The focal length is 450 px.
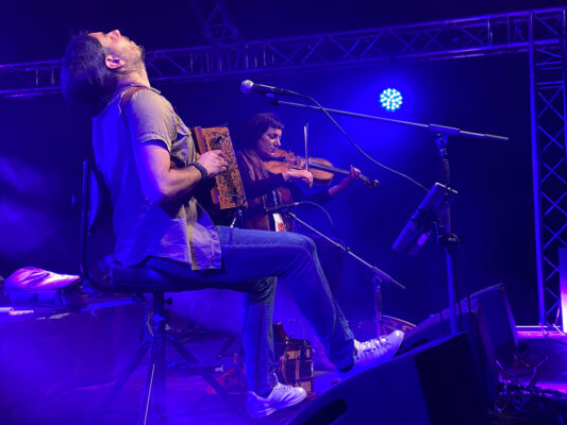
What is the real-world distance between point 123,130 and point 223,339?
7.16 feet

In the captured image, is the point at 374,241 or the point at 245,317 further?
the point at 374,241

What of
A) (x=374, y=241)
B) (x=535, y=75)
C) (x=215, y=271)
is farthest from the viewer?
(x=374, y=241)

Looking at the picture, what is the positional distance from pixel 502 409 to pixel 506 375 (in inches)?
35.9

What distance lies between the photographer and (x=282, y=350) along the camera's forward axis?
2787 millimetres

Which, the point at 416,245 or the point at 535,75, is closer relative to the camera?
the point at 416,245

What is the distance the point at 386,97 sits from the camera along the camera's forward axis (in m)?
5.73

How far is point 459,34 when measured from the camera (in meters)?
5.42

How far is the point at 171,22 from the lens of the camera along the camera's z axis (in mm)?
5408

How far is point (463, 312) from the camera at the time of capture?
2286mm

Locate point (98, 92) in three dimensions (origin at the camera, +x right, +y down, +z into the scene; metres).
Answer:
(-0.80, -0.51, 1.92)

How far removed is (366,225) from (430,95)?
1850 mm

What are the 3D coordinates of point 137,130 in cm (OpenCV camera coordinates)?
(-55, -31, 169)

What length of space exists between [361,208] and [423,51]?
6.71 feet

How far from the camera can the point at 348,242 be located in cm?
585

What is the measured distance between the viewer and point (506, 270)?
5368mm

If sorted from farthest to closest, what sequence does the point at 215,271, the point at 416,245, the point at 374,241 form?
the point at 374,241, the point at 416,245, the point at 215,271

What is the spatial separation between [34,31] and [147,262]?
512cm

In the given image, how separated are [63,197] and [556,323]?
257 inches

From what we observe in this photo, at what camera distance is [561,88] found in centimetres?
497

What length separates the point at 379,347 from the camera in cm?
213

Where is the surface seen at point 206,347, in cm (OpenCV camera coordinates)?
(-58, 102, 335)

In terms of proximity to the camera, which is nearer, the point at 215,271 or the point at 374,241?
the point at 215,271
